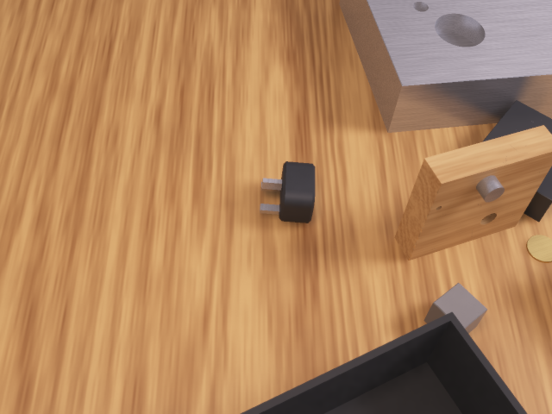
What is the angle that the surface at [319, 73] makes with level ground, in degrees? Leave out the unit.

0

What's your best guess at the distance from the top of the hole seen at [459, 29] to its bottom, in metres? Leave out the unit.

0.022

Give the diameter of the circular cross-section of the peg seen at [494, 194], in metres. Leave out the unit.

0.015

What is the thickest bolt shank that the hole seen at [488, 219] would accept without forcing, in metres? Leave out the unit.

0.014

